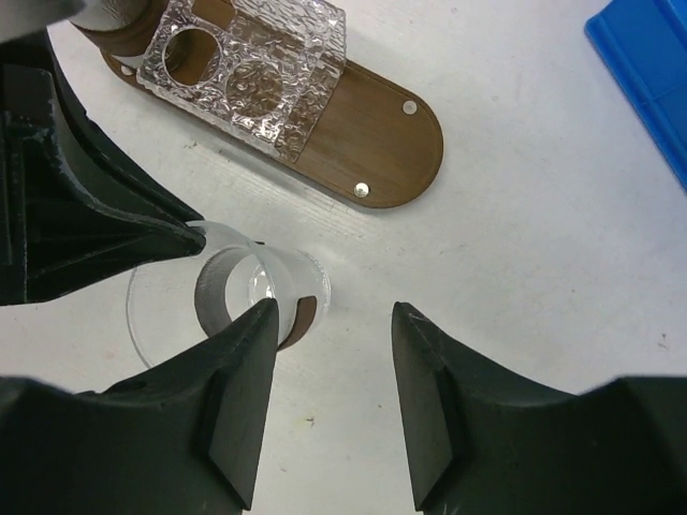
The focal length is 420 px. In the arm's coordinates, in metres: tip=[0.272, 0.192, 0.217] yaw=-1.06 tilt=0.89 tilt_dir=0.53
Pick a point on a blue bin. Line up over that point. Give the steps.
Blue bin: at (638, 37)
Spot straight below the gripper: (343, 283)
Error right in the image ~ 0.227 m
Error up in the image ~ 0.190 m
Image right, in the arm's axes = (cos(yaw), sin(yaw)) = (cos(-1.06), sin(-1.06)) = (0.489, -0.872)
Image up, in the arm's axes = (-sin(yaw), cos(yaw)) = (0.872, 0.489)
Move = error right * image right + error up * image up = 0.227 * (0.489, -0.872) + 0.190 * (0.872, 0.489) = (0.277, -0.105) m
Target = tip + move = (0.272, 0.192) + (0.277, -0.105) = (0.549, 0.087) m
Length of the move = sqrt(0.277**2 + (-0.105)**2) = 0.296 m
Lined up before moving (within 0.02 m)? 0.296 >= 0.02, so no
